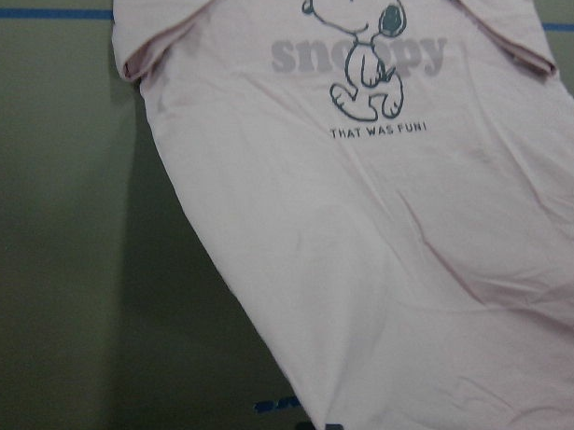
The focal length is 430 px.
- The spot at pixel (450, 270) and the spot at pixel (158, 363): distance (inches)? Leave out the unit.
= 11.1
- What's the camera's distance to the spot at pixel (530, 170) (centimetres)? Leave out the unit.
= 46.8
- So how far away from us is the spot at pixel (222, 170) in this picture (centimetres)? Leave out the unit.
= 36.7
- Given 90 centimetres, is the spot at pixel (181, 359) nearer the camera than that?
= Yes
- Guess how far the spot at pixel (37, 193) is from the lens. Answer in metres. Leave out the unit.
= 0.386
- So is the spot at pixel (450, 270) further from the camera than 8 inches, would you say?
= Yes
